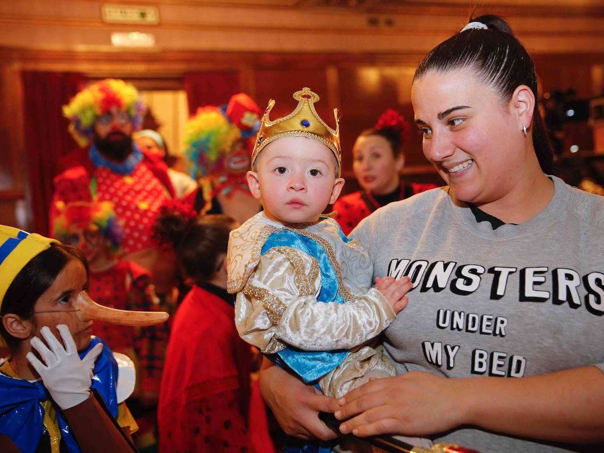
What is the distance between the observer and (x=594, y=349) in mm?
1156

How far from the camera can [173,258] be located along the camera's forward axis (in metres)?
3.88

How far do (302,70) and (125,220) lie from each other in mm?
3944

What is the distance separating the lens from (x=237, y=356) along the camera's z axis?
93.8 inches

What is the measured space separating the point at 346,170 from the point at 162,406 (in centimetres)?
508

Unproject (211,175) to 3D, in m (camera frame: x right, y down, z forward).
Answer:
(-0.64, -0.36, 3.71)

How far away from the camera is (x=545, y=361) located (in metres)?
1.19

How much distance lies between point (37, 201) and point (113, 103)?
2.26 meters

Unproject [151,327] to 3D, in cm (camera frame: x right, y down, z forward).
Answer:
(-94, 63, 329)

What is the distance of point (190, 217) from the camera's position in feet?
8.94

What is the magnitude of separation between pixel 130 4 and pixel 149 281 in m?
3.98

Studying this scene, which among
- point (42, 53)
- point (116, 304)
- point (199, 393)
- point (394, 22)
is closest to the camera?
point (199, 393)

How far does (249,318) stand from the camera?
1.38 m

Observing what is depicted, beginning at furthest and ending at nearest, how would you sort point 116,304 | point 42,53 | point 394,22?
point 394,22 → point 42,53 → point 116,304

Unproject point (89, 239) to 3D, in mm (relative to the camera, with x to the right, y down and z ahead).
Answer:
(-1322, 79, 3282)

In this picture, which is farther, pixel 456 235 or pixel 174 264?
pixel 174 264

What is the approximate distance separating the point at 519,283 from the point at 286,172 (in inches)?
25.8

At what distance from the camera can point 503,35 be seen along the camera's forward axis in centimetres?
139

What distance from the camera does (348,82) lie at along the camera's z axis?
7.16 meters

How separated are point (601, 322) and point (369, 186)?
2.76 m

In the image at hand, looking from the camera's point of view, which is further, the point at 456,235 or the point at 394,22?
the point at 394,22

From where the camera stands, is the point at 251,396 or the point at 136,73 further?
the point at 136,73

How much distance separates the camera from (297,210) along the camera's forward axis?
144 centimetres
